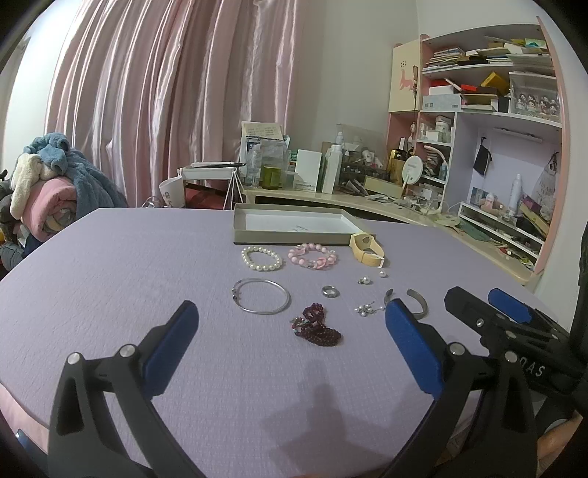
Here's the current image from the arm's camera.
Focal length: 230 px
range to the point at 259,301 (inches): 10
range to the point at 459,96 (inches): 28
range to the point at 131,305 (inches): 8
